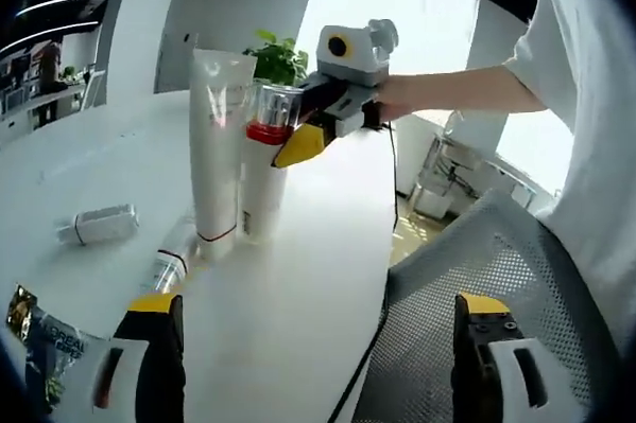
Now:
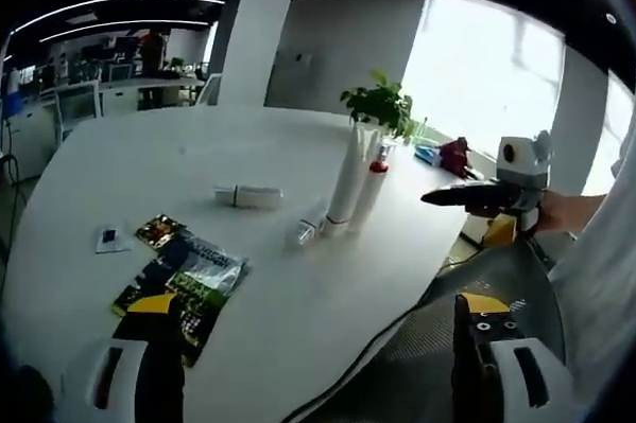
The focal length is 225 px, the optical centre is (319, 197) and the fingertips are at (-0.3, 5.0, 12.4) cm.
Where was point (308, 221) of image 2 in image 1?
[168, 249]
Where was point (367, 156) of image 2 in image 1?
[230, 115]
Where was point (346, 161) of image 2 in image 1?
[192, 132]
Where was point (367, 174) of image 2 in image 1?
[243, 147]
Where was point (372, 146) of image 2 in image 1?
[246, 100]
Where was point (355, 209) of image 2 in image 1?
[240, 209]
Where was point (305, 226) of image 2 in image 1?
[165, 260]
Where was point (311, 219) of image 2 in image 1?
[172, 246]
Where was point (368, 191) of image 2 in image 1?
[260, 176]
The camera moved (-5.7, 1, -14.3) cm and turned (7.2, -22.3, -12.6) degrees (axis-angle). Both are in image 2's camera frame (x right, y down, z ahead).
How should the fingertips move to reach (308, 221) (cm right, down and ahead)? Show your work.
In image 1: (168, 249)
Lens distortion: too large to triangulate
Estimated depth ~ 34.0 cm
Right of the camera = (x - centre x) * depth / focal length = (308 - 319) * 34.0 / 225 = -1.7 cm
Down from the camera = (y - centre y) * depth / focal length = (221 - 197) * 34.0 / 225 = 3.6 cm
Offset = (right, down, depth) - fingertips = (-1.7, 3.6, 34.0) - (-0.3, 5.0, 12.4) = (-1.4, -1.4, 21.6) cm
Between the fingers? no
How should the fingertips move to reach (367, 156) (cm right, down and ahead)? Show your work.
In image 1: (230, 115)
Lens distortion: too large to triangulate
Estimated depth ~ 30.9 cm
Right of the camera ~ 6.9 cm
Down from the camera ~ -5.7 cm
Offset = (right, down, depth) - fingertips = (6.9, -5.7, 30.9) - (-0.3, 5.0, 12.4) = (7.2, -10.7, 18.5) cm
Between the fingers? no
